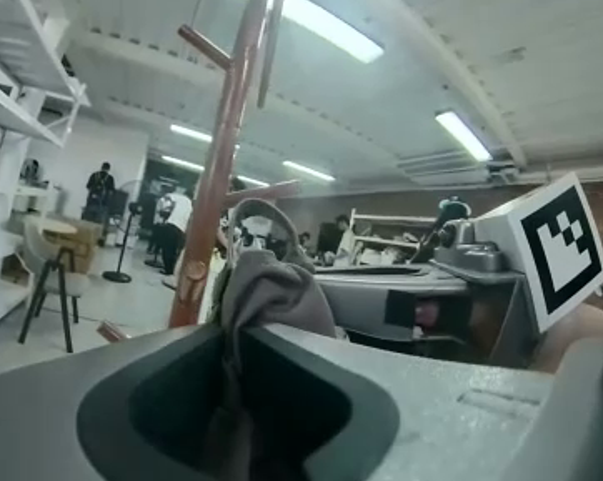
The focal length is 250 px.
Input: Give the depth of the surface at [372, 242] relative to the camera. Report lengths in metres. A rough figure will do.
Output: 5.19 m
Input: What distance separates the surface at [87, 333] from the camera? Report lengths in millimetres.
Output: 1518 mm
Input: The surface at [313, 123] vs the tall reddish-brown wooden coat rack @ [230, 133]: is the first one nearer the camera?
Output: nope
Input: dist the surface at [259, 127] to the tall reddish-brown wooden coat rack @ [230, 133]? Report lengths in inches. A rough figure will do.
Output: 167 in
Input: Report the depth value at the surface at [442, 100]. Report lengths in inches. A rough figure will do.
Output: 101 in
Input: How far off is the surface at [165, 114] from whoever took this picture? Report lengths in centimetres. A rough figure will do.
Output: 393 cm
